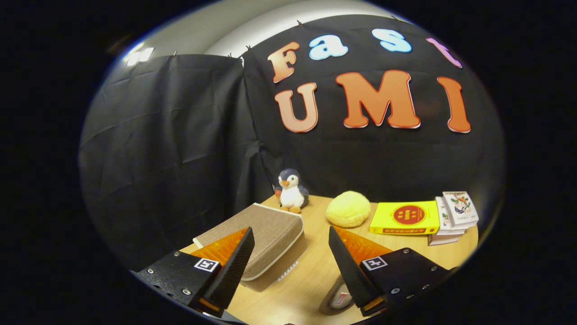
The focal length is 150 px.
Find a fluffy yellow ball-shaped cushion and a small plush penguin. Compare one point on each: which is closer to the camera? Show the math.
Fluffy yellow ball-shaped cushion: at (347, 209), depth ≈ 48.9 cm
Small plush penguin: at (292, 190), depth ≈ 68.2 cm
Comparison: 48.9 < 68.2
Answer: fluffy yellow ball-shaped cushion
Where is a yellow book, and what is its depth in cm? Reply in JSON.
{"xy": [405, 217], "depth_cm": 38.8}
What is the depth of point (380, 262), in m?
0.062
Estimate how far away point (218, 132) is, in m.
0.886
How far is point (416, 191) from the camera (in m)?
0.514
